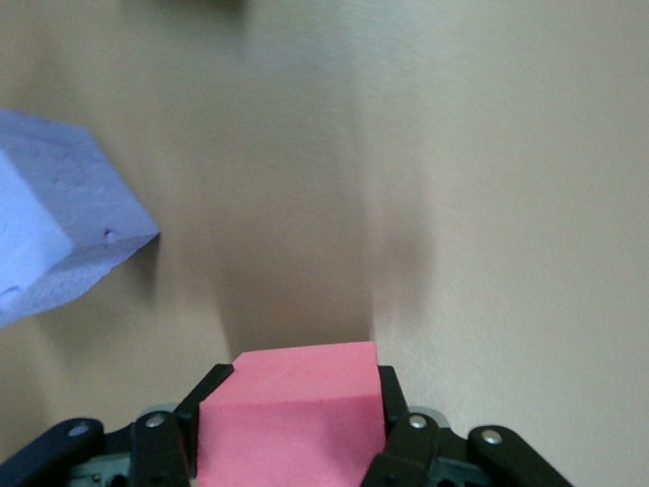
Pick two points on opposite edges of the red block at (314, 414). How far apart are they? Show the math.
Real span: about 5.6 cm
Edges: (200, 414), (383, 414)
Apparent span = 383 - 200 = 183 px
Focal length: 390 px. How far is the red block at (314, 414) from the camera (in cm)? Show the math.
Distance from the camera = focal length * real span / apparent span = 390 * 5.6 / 183 = 11.9 cm
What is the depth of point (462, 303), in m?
0.180
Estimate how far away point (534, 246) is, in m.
0.174
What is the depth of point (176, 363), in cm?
19.4
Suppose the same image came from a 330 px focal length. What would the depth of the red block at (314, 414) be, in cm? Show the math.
Distance from the camera = focal length * real span / apparent span = 330 * 5.6 / 183 = 10.1 cm
